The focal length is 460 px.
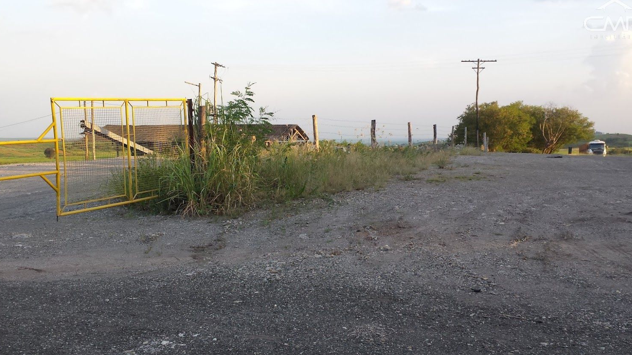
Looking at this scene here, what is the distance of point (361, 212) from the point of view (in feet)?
25.8

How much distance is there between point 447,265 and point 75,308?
3.77 meters

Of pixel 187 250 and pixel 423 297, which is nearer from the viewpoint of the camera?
pixel 423 297

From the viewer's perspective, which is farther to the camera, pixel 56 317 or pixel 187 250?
pixel 187 250

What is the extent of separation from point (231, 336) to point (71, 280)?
2.45m

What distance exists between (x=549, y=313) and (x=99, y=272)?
4.59 m

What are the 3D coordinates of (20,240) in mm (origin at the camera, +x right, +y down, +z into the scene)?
(-4249, 913, 6533)

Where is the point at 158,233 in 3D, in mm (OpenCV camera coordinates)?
(-2386, 850, 6879)

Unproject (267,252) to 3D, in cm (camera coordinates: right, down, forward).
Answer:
(-63, 97, 588)

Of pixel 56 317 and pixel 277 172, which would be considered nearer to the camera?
pixel 56 317

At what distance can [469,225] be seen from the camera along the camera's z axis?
6747 millimetres

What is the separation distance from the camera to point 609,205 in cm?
764

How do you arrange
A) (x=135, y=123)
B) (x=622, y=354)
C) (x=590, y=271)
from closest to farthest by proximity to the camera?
1. (x=622, y=354)
2. (x=590, y=271)
3. (x=135, y=123)

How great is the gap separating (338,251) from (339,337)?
2.42m

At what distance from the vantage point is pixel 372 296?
4.23 metres

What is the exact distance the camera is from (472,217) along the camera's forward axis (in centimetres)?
726

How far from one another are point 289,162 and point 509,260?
5.39 m

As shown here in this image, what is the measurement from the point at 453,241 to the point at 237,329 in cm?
352

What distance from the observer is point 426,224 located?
694 centimetres

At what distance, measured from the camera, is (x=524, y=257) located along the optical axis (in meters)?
5.33

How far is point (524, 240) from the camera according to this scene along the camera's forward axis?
19.5ft

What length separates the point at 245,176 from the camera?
27.4 ft

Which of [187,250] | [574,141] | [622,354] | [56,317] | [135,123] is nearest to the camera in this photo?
[622,354]
